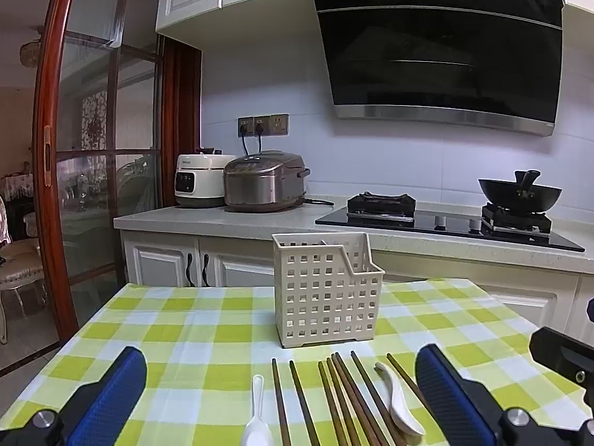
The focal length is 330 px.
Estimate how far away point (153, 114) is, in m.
1.436
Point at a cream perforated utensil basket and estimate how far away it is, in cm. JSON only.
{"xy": [328, 283], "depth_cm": 42.9}
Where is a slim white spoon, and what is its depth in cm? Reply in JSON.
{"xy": [257, 443], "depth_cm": 25.4}
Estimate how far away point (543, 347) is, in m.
0.117
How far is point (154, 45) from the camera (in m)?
1.299
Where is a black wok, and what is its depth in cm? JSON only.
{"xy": [521, 195], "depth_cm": 73.6}
